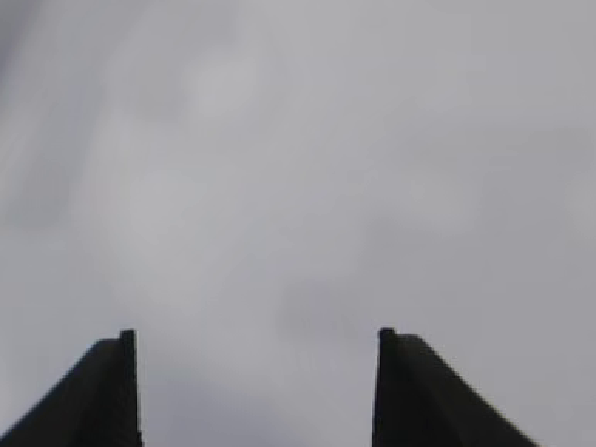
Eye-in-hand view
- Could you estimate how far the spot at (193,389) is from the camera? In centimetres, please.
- Close to 30.5 centimetres.
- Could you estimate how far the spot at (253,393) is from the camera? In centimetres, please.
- Close to 32.0 centimetres.
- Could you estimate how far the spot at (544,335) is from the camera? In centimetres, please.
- Close to 42.6 centimetres.
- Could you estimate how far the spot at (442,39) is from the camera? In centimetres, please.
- Close to 43.5 centimetres.
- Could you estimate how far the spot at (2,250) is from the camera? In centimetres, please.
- Close to 27.6 centimetres.
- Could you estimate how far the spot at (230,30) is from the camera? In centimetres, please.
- Close to 35.5 centimetres.
